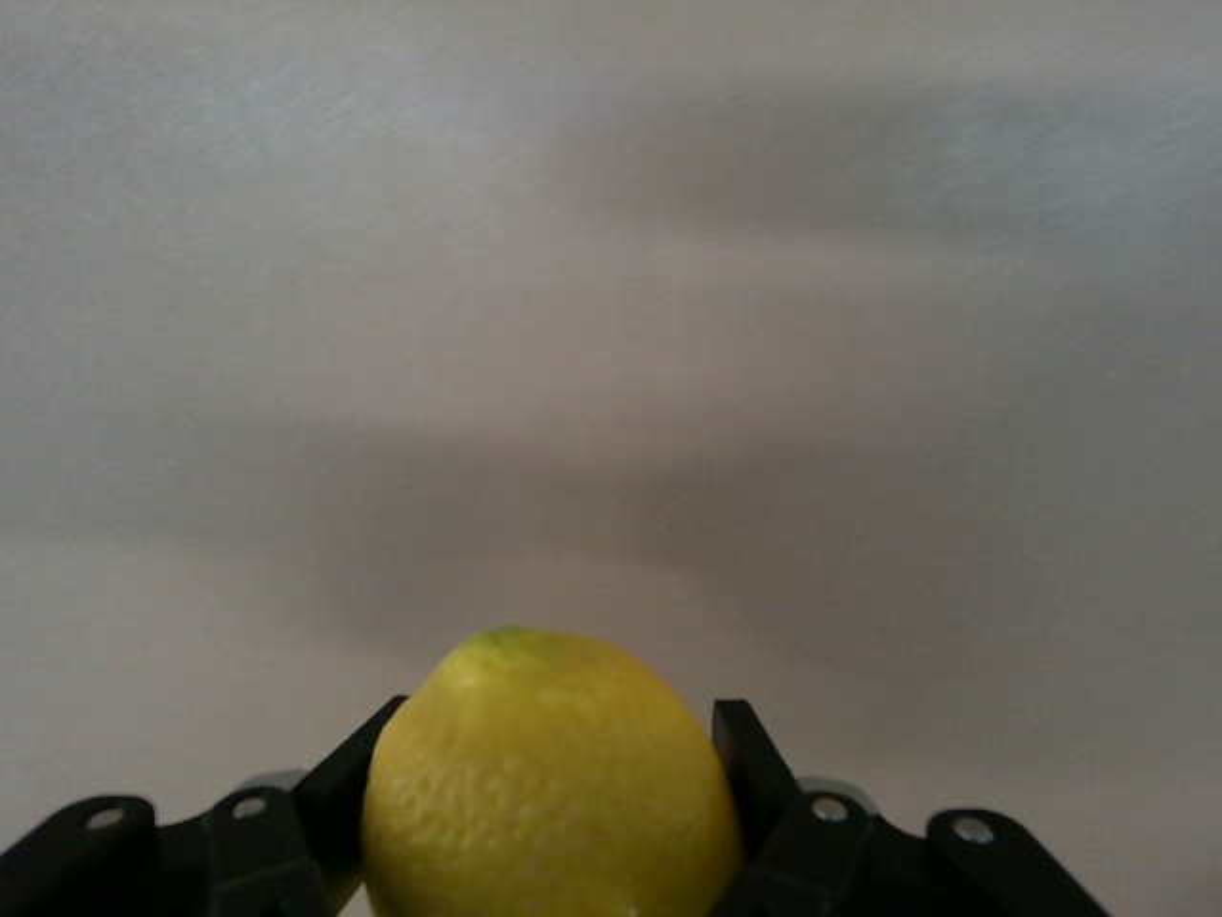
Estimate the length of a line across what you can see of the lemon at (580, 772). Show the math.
Actual span ≈ 5.8 cm
Opposite edges: (369, 772), (724, 772)
Span in pixels = 724 - 369 = 355 px
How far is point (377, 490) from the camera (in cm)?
23.7
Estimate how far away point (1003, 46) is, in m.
0.188
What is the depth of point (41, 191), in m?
0.202
